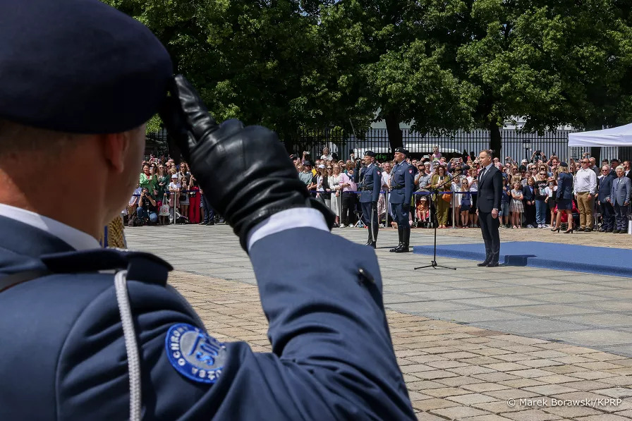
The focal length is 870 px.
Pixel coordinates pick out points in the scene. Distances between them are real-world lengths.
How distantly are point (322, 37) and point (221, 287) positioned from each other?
2441cm

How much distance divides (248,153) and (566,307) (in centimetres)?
894

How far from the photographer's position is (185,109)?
3.91 feet

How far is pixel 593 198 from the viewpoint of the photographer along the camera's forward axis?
2216 centimetres

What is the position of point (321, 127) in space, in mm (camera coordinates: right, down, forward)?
(239, -3296, 34688)

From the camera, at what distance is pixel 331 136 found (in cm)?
3547

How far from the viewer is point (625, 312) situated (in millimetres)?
9211

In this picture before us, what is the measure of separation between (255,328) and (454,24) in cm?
3113

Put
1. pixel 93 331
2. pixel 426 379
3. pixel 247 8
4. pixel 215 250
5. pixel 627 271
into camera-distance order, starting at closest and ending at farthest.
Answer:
pixel 93 331
pixel 426 379
pixel 627 271
pixel 215 250
pixel 247 8

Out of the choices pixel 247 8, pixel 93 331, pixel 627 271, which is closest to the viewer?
pixel 93 331

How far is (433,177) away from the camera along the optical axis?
23.0 meters

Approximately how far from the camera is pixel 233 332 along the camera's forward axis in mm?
7570

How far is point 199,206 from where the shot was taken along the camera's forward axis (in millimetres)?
24812

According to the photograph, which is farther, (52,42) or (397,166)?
(397,166)

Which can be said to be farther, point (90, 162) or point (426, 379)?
point (426, 379)

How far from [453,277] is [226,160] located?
11.5 meters

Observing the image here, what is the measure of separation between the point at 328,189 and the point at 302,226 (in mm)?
22931

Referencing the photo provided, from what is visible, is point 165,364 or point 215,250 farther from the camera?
point 215,250

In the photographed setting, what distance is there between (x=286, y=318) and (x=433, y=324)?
7409 mm

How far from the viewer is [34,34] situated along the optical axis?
1070 mm

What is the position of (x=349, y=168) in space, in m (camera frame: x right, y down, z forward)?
(0.94, -1.18, 24.31)

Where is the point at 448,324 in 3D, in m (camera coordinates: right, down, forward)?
(1.27, 1.09, 8.32)

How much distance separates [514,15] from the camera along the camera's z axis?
35.6 m
